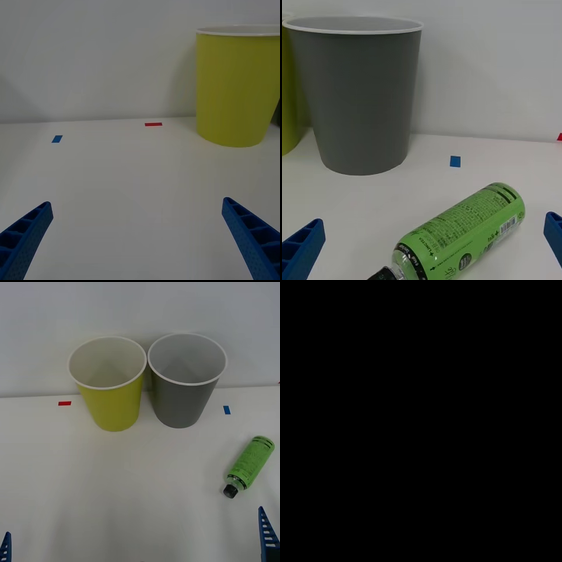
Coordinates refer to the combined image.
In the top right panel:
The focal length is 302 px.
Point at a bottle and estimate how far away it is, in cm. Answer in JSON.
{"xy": [454, 242], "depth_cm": 29.9}
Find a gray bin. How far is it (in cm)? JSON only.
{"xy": [360, 100], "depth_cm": 42.4}
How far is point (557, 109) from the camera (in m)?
0.613
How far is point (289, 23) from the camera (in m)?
0.408
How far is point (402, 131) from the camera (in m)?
0.504
